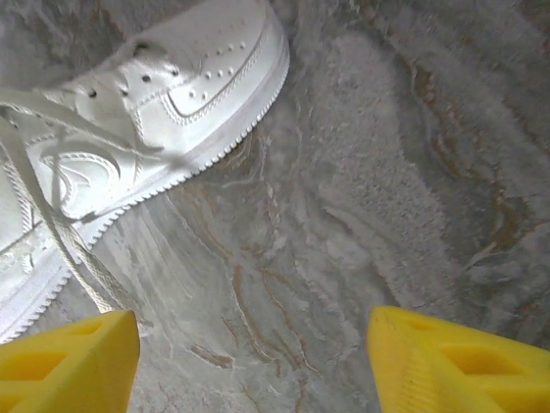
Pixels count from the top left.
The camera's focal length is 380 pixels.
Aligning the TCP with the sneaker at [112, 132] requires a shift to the left.
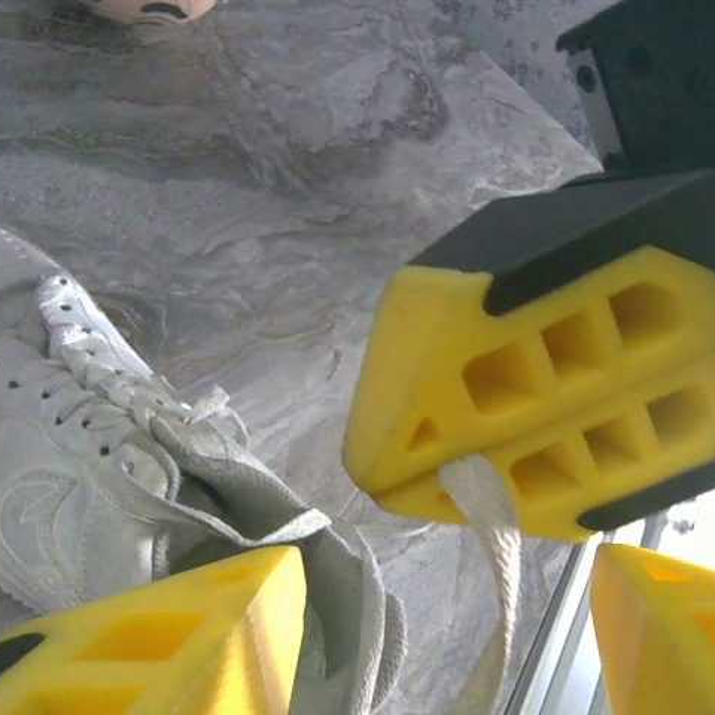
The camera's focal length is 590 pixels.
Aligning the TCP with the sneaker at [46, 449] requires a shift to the left.
